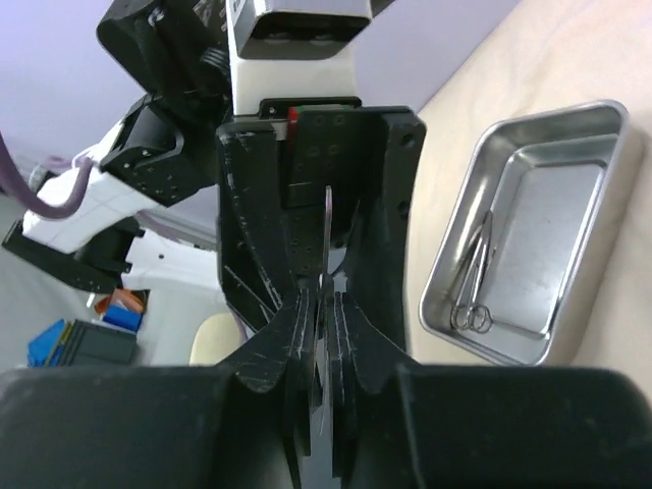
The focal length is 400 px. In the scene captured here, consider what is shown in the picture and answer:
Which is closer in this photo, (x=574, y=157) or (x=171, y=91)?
(x=171, y=91)

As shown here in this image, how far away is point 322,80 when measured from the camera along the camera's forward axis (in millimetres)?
174

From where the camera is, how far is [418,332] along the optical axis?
0.48 metres

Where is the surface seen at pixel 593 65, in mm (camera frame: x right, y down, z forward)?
(267, -176, 393)

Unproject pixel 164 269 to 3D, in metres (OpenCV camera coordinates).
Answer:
(-0.191, 0.032, 0.480)

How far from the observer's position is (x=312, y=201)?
0.19 m

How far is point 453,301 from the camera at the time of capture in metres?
0.44

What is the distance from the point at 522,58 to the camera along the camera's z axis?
48.6 centimetres

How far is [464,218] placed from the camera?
0.46 meters

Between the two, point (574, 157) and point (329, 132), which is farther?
point (574, 157)

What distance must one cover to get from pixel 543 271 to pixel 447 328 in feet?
0.38

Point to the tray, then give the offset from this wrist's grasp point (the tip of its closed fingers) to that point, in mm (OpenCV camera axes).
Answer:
(601, 132), offset (254, -118, 209)

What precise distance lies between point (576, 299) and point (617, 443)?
0.35 meters

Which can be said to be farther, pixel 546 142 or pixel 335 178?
pixel 546 142

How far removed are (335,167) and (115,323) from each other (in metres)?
3.00

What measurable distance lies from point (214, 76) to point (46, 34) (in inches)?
18.81

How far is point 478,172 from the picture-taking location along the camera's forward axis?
45.9cm

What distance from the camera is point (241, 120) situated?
0.17 m

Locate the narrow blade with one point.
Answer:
[327,218]
